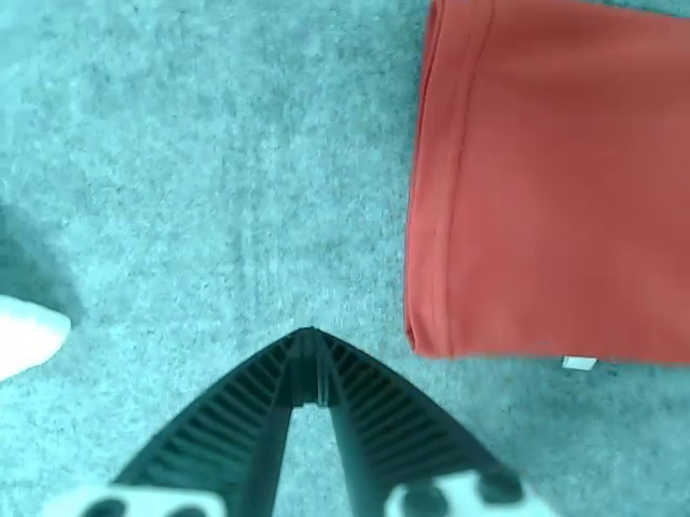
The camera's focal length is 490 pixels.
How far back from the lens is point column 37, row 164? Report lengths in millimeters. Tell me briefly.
Along the camera's viewing axis, point column 37, row 164 is 204mm out.
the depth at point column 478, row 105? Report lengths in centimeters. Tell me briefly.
Seen from the camera, point column 478, row 105 lies at a depth of 19.1cm.
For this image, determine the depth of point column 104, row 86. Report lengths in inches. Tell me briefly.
Point column 104, row 86 is at a depth of 7.7in.
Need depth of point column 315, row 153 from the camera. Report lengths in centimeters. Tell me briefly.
Measured from the camera, point column 315, row 153 is 20.3cm away.
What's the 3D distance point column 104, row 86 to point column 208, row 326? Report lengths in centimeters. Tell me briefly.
The distance from point column 104, row 86 to point column 208, row 326 is 11.1cm.
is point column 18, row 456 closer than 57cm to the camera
Yes
